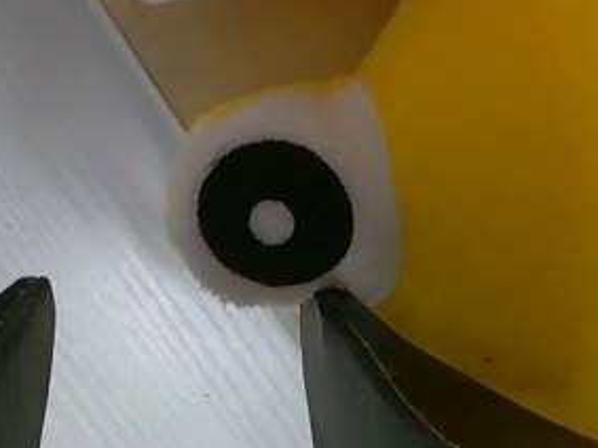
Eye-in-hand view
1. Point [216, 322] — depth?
Maybe 237 millimeters.
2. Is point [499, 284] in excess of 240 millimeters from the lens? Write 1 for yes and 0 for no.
0
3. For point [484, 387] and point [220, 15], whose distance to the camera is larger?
My answer is point [220, 15].
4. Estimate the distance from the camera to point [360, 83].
Depth: 120 millimeters.
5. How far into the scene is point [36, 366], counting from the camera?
Around 129 millimeters.
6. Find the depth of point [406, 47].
117 millimeters.
